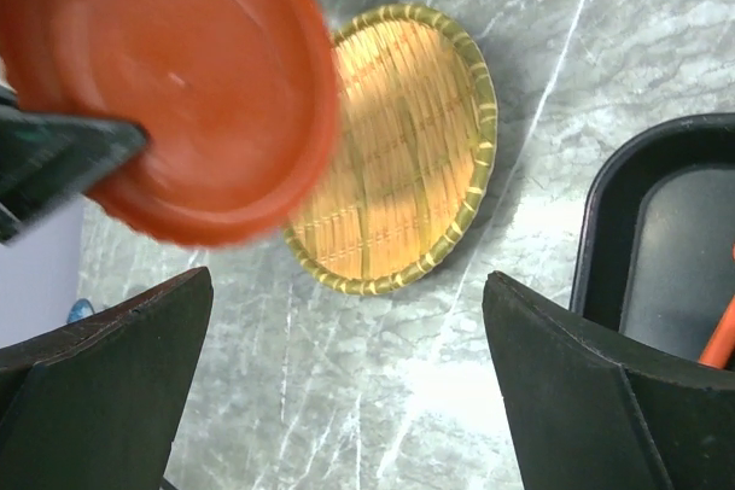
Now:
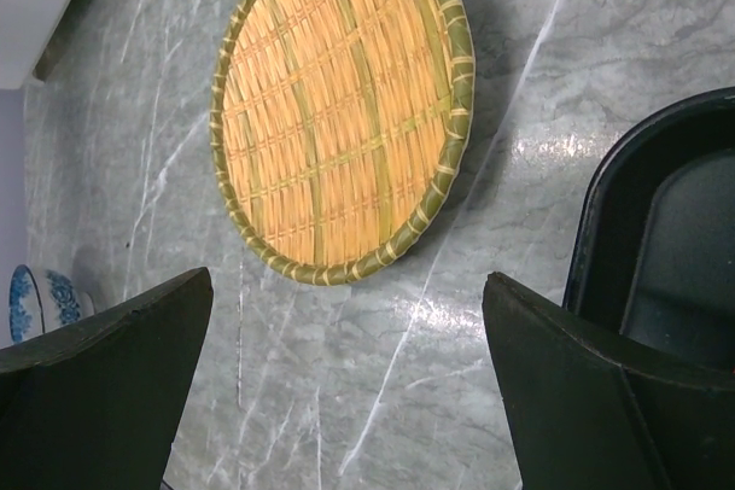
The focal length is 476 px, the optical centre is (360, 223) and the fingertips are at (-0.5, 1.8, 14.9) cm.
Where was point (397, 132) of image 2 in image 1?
[434, 166]
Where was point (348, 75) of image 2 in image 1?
[393, 125]
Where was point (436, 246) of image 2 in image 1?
[466, 259]
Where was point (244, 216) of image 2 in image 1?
[299, 242]
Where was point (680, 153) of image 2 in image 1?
[657, 169]
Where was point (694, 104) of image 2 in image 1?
[663, 128]
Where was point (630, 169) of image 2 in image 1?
[619, 181]
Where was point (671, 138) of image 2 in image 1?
[648, 155]
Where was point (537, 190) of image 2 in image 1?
[549, 207]
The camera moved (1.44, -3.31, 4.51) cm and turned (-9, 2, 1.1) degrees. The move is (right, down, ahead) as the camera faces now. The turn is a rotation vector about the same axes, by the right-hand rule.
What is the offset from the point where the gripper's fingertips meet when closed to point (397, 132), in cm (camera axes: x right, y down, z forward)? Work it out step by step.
Match in image 1: (434, 166)
Lens distortion: small
With the camera's turn undone = (434, 166) rotated by (9, -2, -1.1) degrees = (417, 87)
Disparity in y = 87 - 132 = -45 px
Pixels from centre = 87 - 223 = -136 px
Depth = (focal length · move down - pixels from centre · move ahead) / disparity = (476 · (-3.31) - (-136) · 4.51) / (-45) = (-1575.56 - (-613.36)) / (-45) = -962.2 / (-45) = 21.4 cm
Right of the camera = (x - centre x) · depth / focal length = (397 - 360) · 21.4 / 476 = 1.7 cm
Down from the camera = (y - centre y) · depth / focal length = (132 - 223) · 21.4 / 476 = -4.1 cm
From the fingertips = (right, down, depth) - fingertips = (1.7, -4.1, 21.4) - (-0.5, 1.8, 14.9) = (2.2, -5.9, 6.5) cm
Between the fingers? no
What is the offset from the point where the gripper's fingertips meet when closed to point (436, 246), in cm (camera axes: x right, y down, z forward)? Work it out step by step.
Match in image 1: (466, 259)
Lens distortion: small
With the camera's turn undone = (466, 259) rotated by (9, -2, -1.1) degrees = (449, 182)
Disparity in y = 182 - 246 = -64 px
Pixels from centre = 182 - 223 = -41 px
Depth = (focal length · move down - pixels from centre · move ahead) / disparity = (476 · (-3.31) - (-41) · 4.51) / (-64) = (-1575.56 - (-184.91)) / (-64) = -1390.65 / (-64) = 21.7 cm
Right of the camera = (x - centre x) · depth / focal length = (436 - 360) · 21.7 / 476 = 3.5 cm
Down from the camera = (y - centre y) · depth / focal length = (246 - 223) · 21.7 / 476 = 1.0 cm
From the fingertips = (right, down, depth) - fingertips = (3.5, 1.0, 21.7) - (-0.5, 1.8, 14.9) = (4.0, -0.8, 6.8) cm
Between the fingers? no
